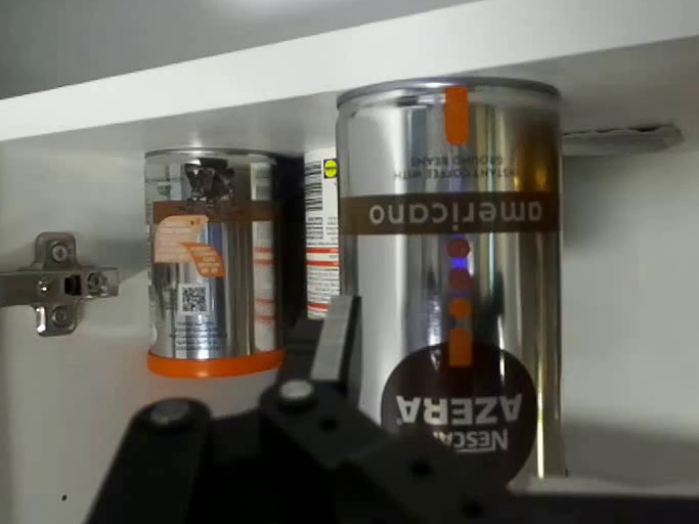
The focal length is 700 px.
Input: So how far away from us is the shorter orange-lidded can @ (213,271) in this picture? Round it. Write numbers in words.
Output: thirty-seven centimetres
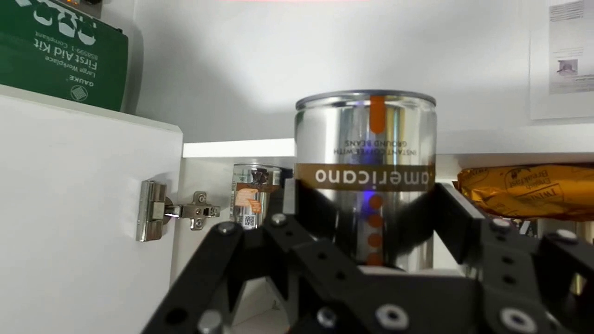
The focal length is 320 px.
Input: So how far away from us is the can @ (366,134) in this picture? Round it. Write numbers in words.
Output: fourteen centimetres
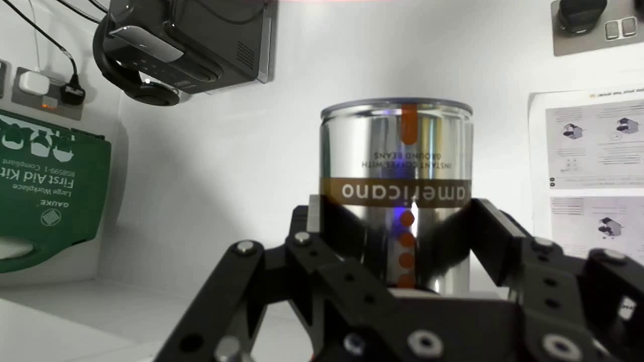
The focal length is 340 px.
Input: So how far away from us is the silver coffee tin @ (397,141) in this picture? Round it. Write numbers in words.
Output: fourteen centimetres
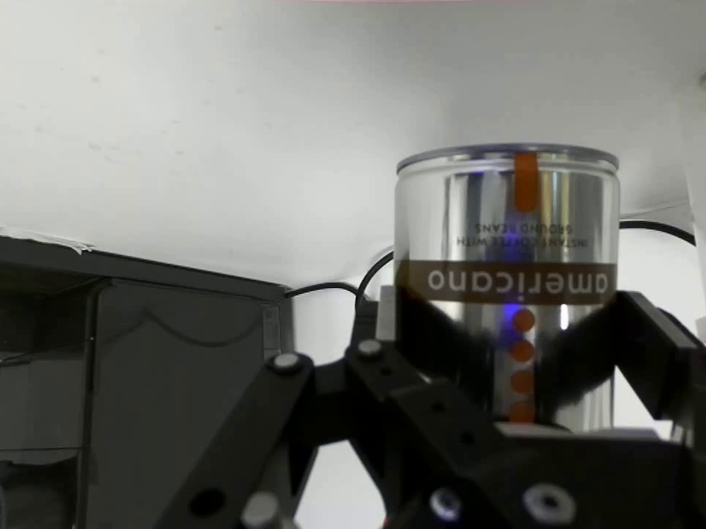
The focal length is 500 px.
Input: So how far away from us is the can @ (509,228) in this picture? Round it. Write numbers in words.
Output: fourteen centimetres
